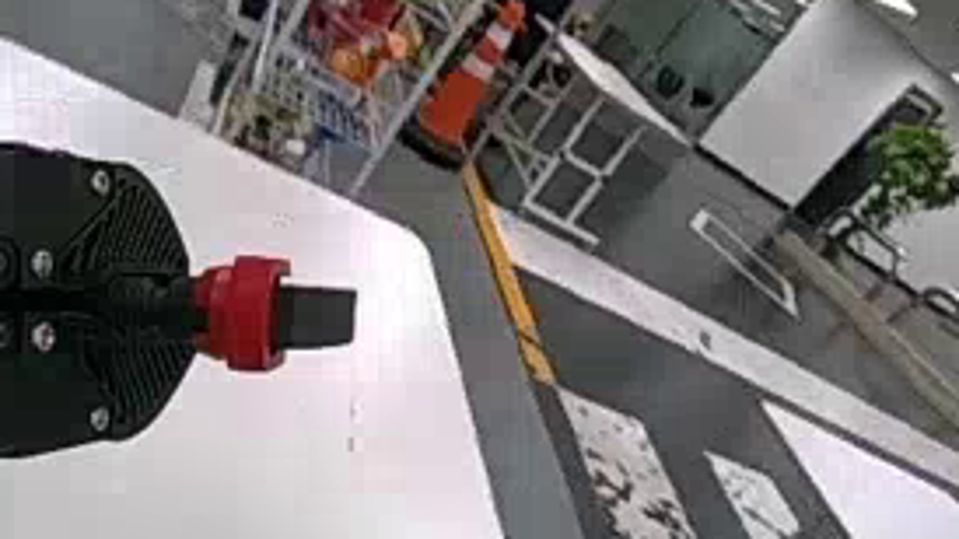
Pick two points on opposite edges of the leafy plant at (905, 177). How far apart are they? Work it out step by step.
True size ≈ 75.8 cm
Edges: (891, 132), (917, 212)
Apparent size = √((917 - 891)² + (212 - 132)²) = 84 px
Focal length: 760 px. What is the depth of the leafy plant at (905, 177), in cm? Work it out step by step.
Depth = focal length · true size / apparent size = 760 · 75.8 / 84 = 685.8 cm
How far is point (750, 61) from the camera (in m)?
6.909
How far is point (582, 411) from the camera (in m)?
2.560
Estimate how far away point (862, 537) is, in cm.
108.5
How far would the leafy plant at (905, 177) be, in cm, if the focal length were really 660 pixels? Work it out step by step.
Depth = focal length · true size / apparent size = 660 · 75.8 / 84 = 595.6 cm
